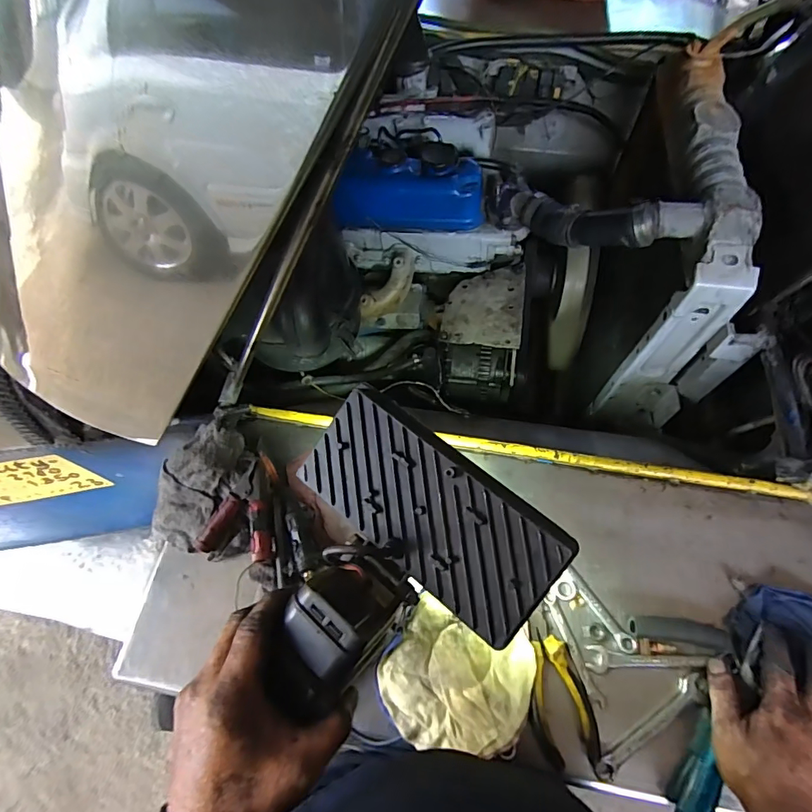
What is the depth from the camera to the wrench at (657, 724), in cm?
44.0
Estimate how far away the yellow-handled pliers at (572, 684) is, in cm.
44.9
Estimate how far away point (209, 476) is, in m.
0.53
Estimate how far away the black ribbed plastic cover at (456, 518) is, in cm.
36.1
